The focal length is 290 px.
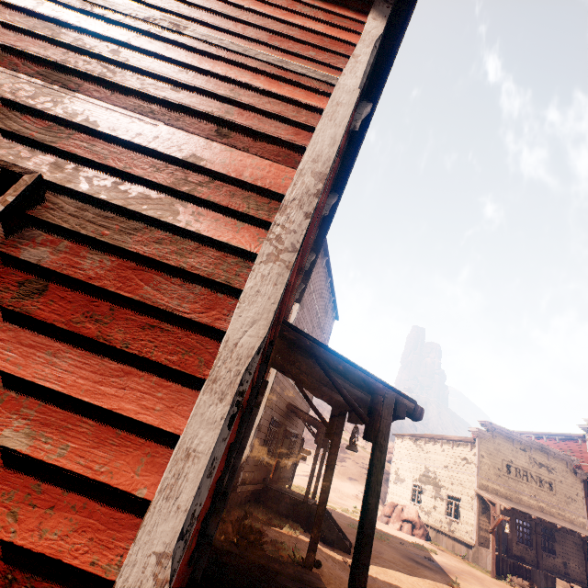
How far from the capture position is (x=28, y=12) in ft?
6.88

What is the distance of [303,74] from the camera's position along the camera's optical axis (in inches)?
87.0

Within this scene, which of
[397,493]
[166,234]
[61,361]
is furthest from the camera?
[397,493]

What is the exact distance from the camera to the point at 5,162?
1.48 metres

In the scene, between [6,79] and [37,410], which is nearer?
[37,410]

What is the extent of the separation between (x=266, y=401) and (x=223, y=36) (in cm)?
1004

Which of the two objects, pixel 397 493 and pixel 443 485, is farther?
pixel 397 493

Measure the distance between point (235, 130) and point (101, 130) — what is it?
76 cm

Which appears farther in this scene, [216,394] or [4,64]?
[4,64]

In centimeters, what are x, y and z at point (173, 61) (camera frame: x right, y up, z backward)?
(-85, 164, -208)

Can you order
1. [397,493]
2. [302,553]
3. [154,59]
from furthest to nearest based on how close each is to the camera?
[397,493], [302,553], [154,59]

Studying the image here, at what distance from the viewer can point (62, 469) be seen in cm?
101

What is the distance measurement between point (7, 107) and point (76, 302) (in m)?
1.38

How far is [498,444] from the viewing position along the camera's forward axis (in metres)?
22.2

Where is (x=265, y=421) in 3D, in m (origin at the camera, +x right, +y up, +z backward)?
(-1.05, -4.63, -10.69)

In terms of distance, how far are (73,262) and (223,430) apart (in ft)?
3.32

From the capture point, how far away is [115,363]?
1187 mm

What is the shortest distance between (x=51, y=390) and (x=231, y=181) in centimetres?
129

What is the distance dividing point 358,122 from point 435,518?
2854cm

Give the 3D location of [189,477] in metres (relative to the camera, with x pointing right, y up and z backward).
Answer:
(-0.37, -0.65, -1.04)

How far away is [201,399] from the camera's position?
1.14 m

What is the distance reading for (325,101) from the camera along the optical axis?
2.11 meters

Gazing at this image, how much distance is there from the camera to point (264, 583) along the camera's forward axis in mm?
3820
